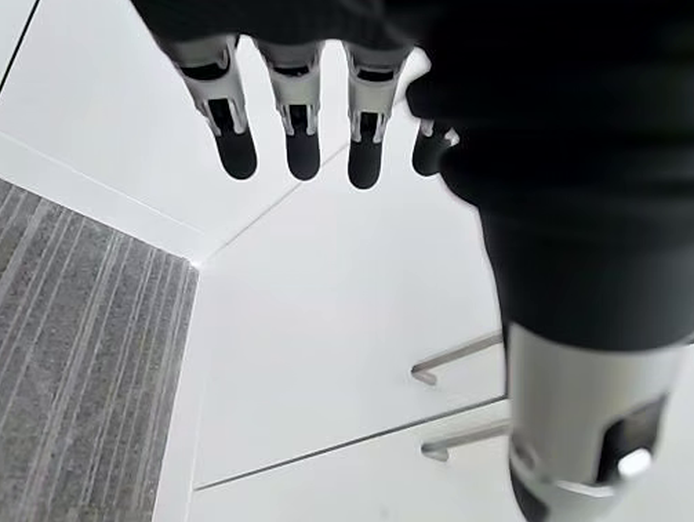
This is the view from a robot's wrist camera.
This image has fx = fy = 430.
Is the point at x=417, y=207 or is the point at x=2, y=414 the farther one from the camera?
point at x=2, y=414
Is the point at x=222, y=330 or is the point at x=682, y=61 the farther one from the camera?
point at x=222, y=330
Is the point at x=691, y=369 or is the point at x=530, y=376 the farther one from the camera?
point at x=691, y=369
